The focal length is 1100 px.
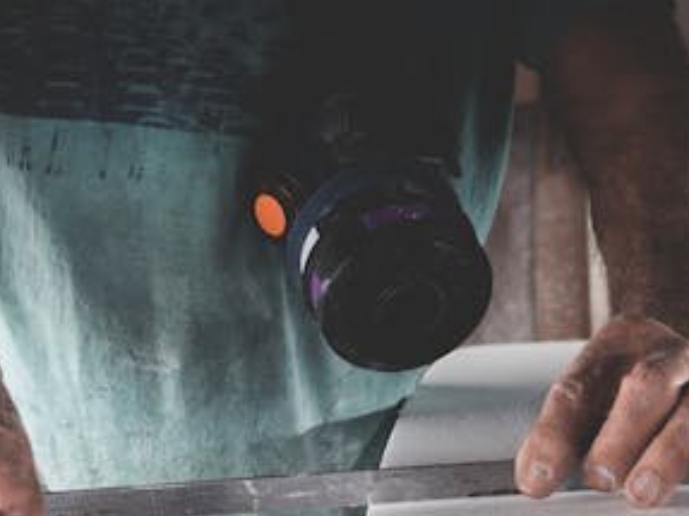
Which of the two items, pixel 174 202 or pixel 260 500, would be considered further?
pixel 174 202

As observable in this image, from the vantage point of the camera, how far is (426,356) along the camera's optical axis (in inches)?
29.6

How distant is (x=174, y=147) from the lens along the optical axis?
1.01m

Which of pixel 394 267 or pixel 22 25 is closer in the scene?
pixel 394 267

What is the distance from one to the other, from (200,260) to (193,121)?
0.13 meters

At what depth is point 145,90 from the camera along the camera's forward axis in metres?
1.01

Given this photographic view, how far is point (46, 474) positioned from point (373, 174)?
520mm

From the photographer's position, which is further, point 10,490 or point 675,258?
point 675,258

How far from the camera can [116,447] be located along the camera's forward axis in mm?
1031

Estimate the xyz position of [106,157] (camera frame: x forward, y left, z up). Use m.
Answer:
(1.00, 0.21, 0.09)

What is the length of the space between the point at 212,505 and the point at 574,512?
225mm

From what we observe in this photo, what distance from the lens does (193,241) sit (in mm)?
1016

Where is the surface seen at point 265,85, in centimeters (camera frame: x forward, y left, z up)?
(104, 7, 16)

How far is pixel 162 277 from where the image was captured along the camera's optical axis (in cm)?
102

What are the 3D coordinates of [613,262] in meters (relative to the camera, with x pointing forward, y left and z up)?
(1.09, -0.27, -0.01)

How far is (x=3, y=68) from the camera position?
38.9 inches

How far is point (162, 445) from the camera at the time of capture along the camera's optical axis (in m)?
1.03

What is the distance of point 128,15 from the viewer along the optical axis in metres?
1.01

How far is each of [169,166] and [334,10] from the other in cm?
21

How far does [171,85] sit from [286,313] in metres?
0.24

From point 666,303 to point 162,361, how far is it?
1.51 ft
